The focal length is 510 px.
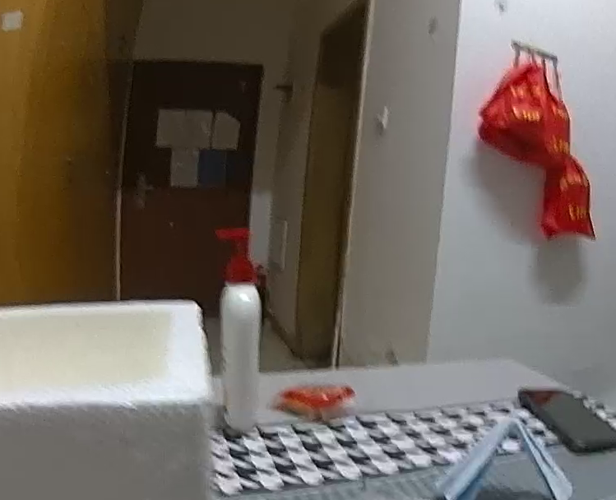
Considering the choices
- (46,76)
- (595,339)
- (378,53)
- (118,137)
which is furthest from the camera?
(118,137)

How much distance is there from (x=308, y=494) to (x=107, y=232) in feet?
10.66

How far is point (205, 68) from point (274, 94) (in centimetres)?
60.7

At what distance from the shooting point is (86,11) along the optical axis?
6.068 ft

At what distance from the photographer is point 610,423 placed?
0.53 m

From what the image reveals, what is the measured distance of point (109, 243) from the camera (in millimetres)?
3413

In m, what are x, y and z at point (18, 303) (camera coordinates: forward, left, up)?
(1.350, 0.879, -0.113)

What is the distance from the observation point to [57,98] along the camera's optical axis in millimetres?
1660

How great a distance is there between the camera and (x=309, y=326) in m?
3.10

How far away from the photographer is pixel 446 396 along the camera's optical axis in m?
0.61

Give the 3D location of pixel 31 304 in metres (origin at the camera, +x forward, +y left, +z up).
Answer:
(1.475, 0.905, -0.129)

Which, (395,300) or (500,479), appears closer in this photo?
(500,479)

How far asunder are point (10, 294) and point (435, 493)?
139.8cm

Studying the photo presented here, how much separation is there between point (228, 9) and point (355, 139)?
7.541 ft

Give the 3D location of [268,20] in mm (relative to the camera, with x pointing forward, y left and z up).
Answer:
(3926, 380, 1931)

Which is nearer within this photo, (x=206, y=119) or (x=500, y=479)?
(x=500, y=479)

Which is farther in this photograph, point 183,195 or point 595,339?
point 183,195

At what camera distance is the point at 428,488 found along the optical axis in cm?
39.2

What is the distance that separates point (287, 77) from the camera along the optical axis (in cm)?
387.2

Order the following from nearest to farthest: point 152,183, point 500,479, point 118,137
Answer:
1. point 500,479
2. point 118,137
3. point 152,183

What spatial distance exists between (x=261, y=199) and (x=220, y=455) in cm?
371.6

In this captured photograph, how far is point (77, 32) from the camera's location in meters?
1.77

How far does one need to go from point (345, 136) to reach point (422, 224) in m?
1.38
